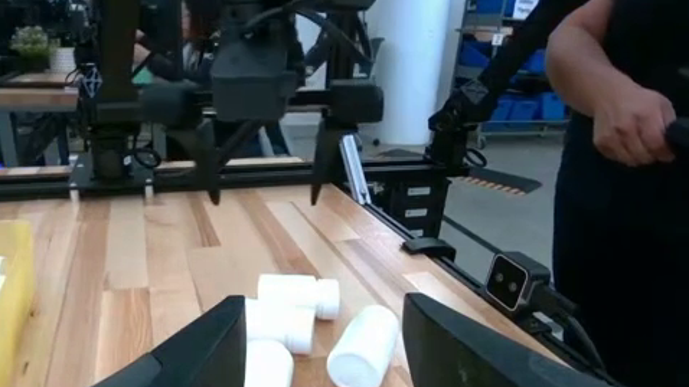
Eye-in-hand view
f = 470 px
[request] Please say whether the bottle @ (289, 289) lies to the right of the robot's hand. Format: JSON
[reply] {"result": false}
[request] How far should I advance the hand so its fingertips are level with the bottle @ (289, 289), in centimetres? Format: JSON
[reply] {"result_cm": 27}
